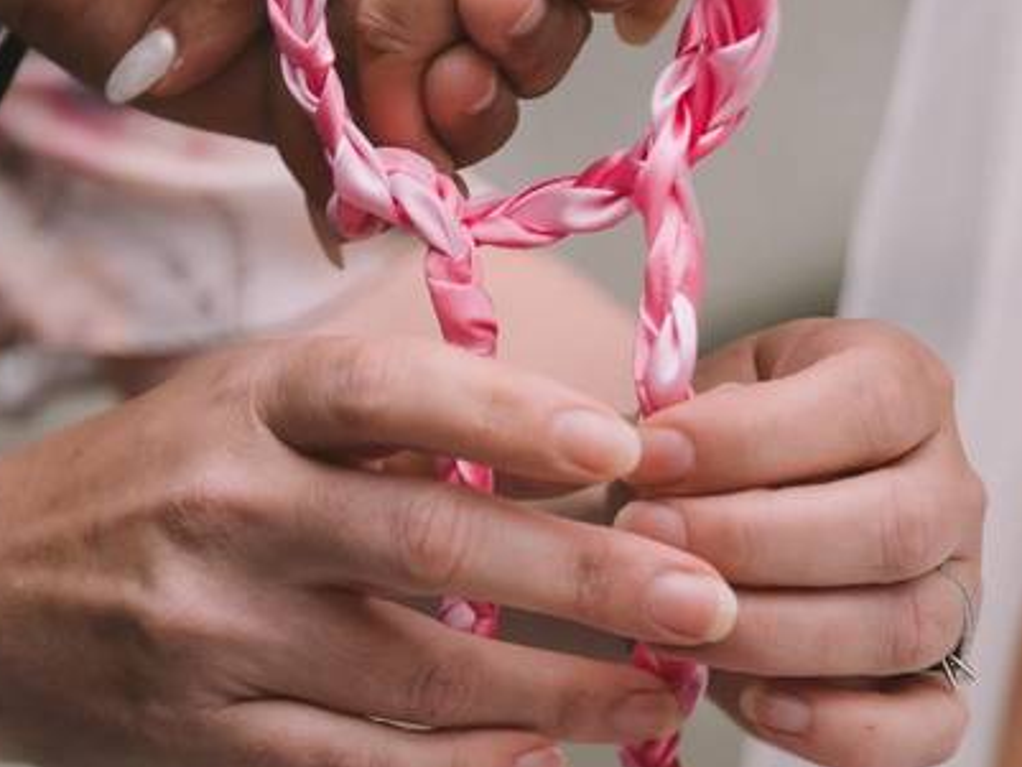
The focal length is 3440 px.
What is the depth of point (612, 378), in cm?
78.6
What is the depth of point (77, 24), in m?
0.669
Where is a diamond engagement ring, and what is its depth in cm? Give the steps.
Location: (962, 651)
Endpoints: (951, 686), (964, 584)
Apparent size = sqrt((964 - 951)^2 + (686 - 584)^2) = 103 px
Real size: about 1.7 cm
Distance = focal length * real size / apparent size = 3440 * 1.7 / 103 = 56.8 cm
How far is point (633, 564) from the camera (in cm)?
51.8
